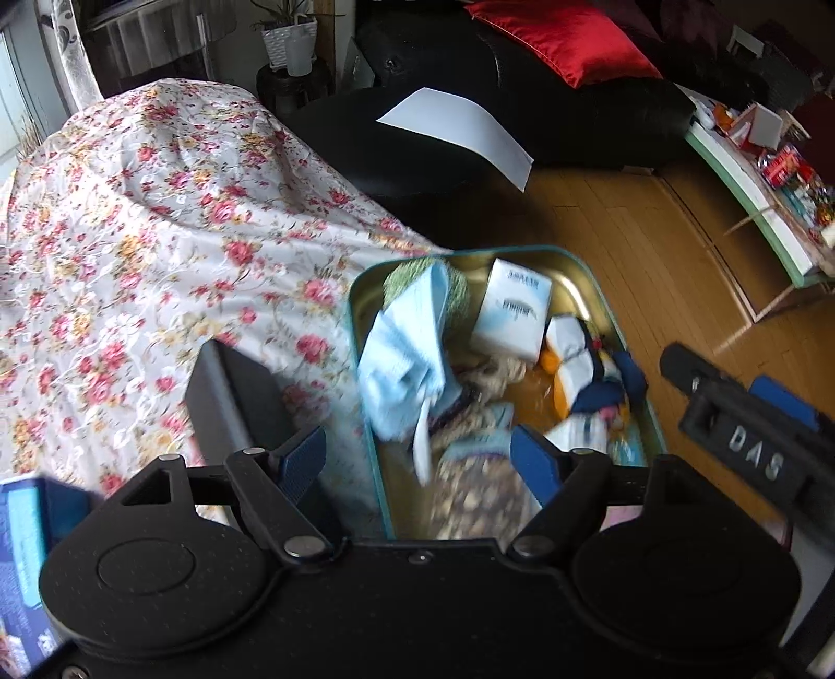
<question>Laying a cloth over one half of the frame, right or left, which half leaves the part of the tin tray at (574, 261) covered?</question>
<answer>Right</answer>
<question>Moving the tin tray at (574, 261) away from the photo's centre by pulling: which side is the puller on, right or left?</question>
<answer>Right</answer>
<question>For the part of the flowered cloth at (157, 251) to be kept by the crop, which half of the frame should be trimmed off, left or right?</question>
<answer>Right</answer>
